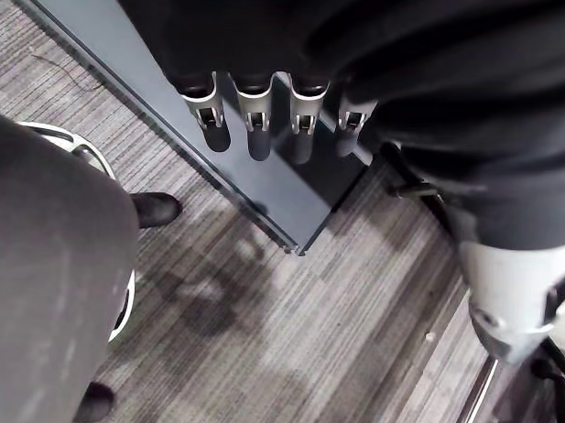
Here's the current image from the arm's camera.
Estimate how far from the lens pixel (467, 317) is. Report lengths in centimetres. Round it. Answer: 83
Quick one: pixel (22, 99) nearer the lens than pixel (550, 287)? Reply YES or NO. Answer: NO
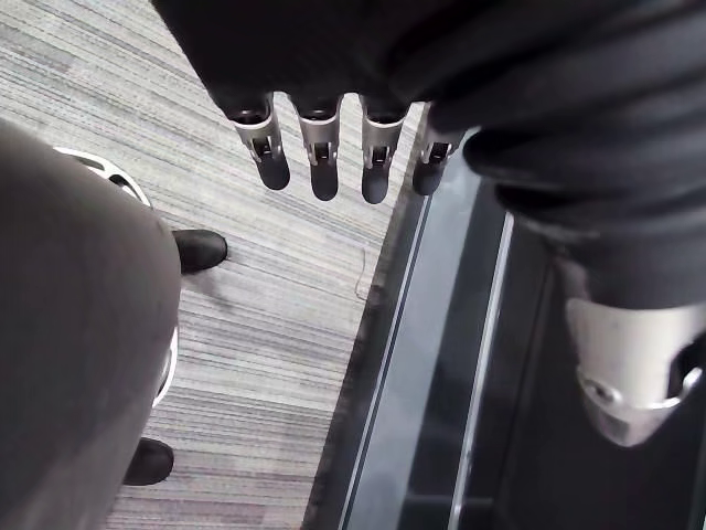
Estimate how far from the lens pixel (70, 327) is. Report lengths in centimetres. Round it. Answer: 12
Quick one: pixel (618, 301) nearer the lens than pixel (309, 441)? Reply YES or NO. Answer: YES
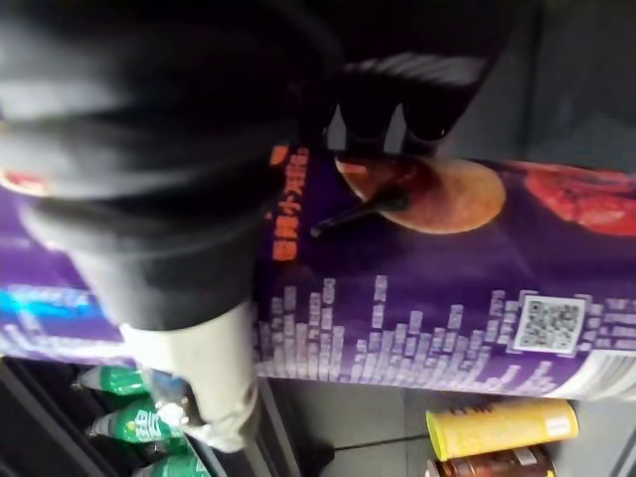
Estimate how far from the lens pixel (567, 226) is. Report lengths in centimetres. Round it. Answer: 8
Quick one: pixel (20, 20) nearer the lens than pixel (444, 338)? Reply YES or NO. Answer: YES
